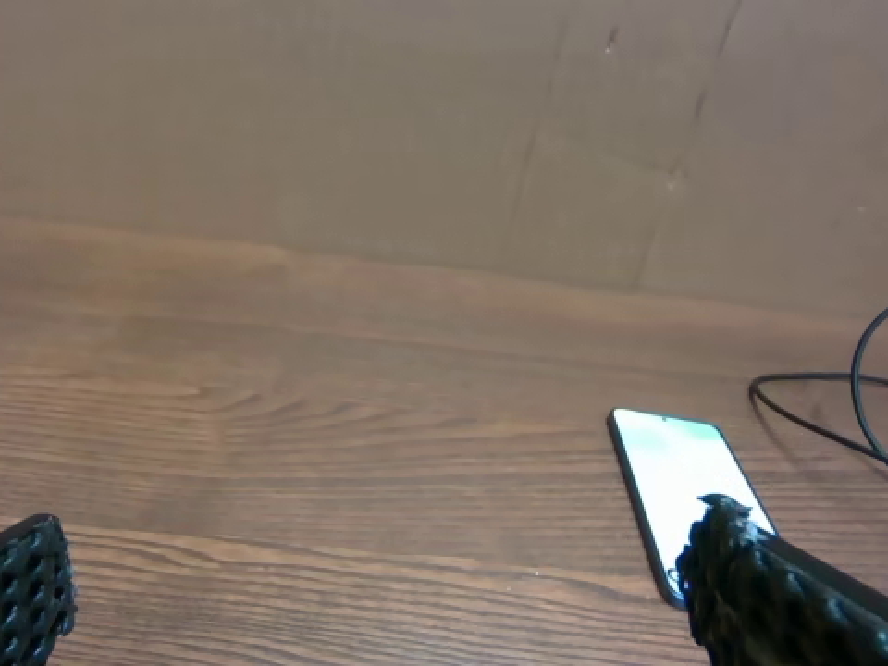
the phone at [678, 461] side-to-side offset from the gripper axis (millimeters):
202 right
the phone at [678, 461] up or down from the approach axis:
down
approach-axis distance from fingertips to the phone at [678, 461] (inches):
9.3
